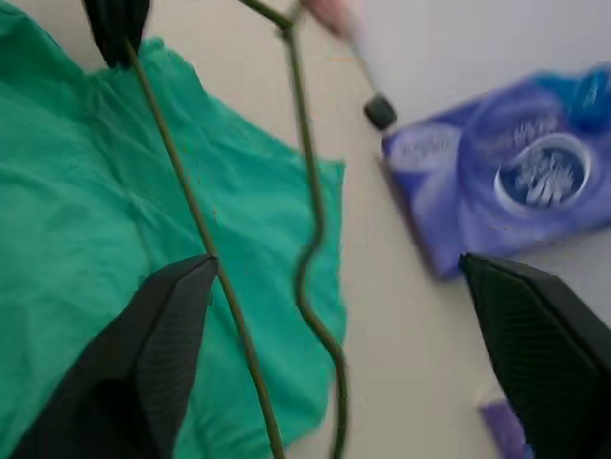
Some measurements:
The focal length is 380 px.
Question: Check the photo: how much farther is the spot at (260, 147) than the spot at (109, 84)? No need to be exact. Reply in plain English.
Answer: The spot at (260, 147) sits deeper in the scene than the spot at (109, 84), by 4 inches.

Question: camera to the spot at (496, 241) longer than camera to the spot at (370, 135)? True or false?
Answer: False

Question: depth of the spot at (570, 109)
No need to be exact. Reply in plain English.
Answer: The distance between the lens and the spot at (570, 109) is 18 inches.

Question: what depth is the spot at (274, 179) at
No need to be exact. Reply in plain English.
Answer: The range from the camera to the spot at (274, 179) is 14 inches.

